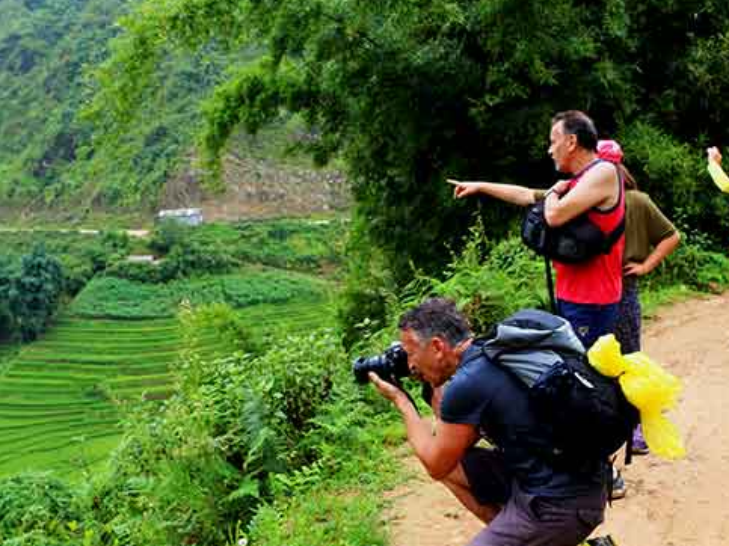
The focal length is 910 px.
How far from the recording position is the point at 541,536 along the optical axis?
302 cm

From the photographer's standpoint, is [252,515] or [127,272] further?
[127,272]

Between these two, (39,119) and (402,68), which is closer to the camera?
(402,68)

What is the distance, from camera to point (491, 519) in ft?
10.8

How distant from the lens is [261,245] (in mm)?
48752

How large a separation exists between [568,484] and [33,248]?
50.7 m

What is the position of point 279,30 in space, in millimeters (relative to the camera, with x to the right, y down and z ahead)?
(-915, -2617, 9958)

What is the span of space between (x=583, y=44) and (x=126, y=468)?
6037mm

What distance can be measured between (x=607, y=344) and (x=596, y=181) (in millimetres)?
828

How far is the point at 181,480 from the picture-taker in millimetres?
4823

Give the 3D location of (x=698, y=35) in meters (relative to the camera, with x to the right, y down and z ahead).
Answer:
(3.79, -2.70, 10.51)

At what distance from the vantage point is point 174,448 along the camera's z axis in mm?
4944

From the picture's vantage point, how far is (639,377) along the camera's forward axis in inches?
113

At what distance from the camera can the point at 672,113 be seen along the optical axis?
34.6 feet

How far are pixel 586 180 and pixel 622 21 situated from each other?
6.51 m

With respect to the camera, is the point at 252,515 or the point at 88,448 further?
the point at 88,448

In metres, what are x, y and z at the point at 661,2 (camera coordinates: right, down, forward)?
(3.30, -3.00, 10.26)

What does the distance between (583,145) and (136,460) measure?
11.0 feet

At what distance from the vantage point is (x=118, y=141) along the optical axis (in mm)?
11114

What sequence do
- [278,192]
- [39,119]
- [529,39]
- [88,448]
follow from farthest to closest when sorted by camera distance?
[39,119], [278,192], [88,448], [529,39]

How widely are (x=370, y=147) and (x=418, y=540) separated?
7.89 m

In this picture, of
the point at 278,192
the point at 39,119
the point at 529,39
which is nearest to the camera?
the point at 529,39

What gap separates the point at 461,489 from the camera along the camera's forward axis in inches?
131
